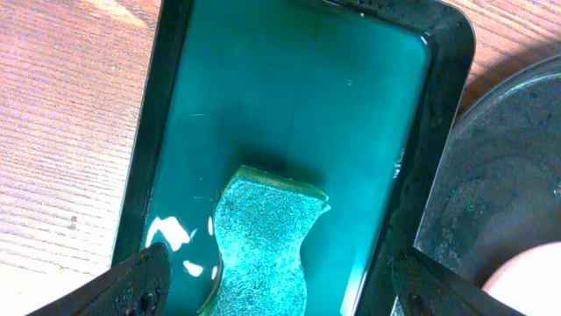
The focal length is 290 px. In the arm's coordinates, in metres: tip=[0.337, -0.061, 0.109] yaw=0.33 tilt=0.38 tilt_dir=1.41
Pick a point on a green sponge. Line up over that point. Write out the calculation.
Green sponge: at (272, 206)
Going straight down, the gripper lands at: (255, 193)
Error right in the picture ~ 0.011 m
Error up in the picture ~ -0.009 m
Picture right, in the arm's axes = (cos(yaw), sin(yaw)) = (cos(0.33), sin(0.33)) = (0.946, 0.324)
Picture up, in the arm's axes = (-sin(yaw), cos(yaw)) = (-0.324, 0.946)
Move = error right * picture right + error up * picture up = 0.011 * (0.946, 0.324) + (-0.009) * (-0.324, 0.946) = (0.013, -0.005) m
Target = tip + move = (0.337, -0.061) + (0.013, -0.005) = (0.350, -0.066) m
Distance to move = sqrt(0.013**2 + (-0.005)**2) = 0.014 m
Lined up before the move (within 0.02 m)? 0.014 < 0.02, so yes
